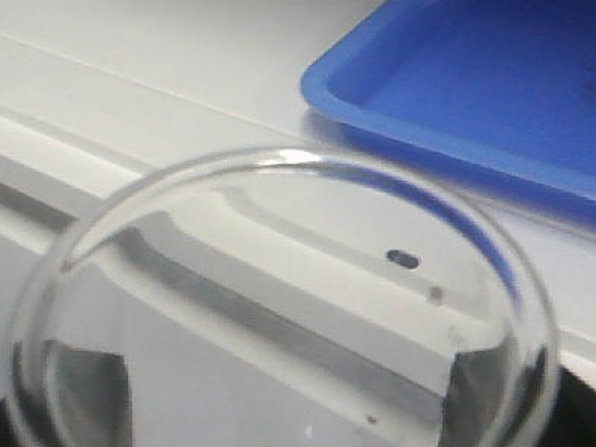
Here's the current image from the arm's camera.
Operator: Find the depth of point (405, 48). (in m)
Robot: 0.437m.
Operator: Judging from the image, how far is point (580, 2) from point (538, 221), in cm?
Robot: 22.8cm.
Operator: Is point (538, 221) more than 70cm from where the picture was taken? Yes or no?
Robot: No.
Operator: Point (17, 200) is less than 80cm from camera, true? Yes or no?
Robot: Yes.
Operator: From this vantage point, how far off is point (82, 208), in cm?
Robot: 38.8cm.
